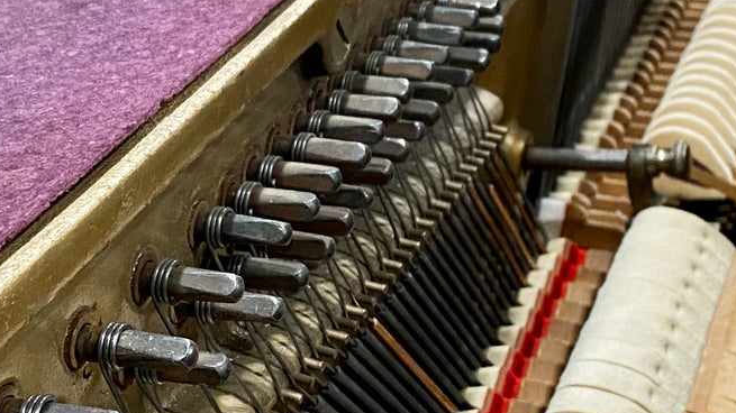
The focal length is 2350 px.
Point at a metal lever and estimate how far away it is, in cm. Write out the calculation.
Location: (615, 164)
Edge pixels: (523, 157), (690, 168)
Apparent size = sqrt((690 - 523)^2 + (168 - 157)^2) = 167 px
Actual size: about 6.0 cm
Distance from the camera = focal length * actual size / apparent size = 2350 * 6.0 / 167 = 84.4 cm
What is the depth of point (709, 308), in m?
0.781
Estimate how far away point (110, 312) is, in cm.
59.3
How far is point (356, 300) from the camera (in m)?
0.709
